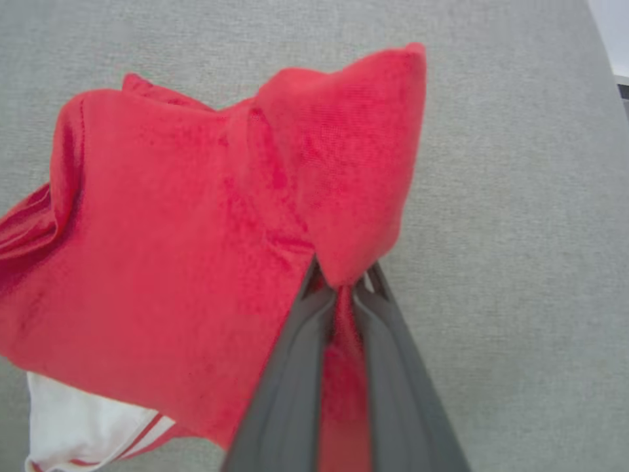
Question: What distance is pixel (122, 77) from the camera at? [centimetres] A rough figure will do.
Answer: 22

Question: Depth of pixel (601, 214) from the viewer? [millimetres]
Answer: 210

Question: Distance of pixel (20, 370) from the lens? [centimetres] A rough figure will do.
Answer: 19

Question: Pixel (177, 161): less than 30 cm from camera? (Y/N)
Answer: Y

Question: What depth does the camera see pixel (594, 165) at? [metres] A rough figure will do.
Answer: 0.22

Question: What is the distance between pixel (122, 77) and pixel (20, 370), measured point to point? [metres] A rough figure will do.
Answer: 0.19

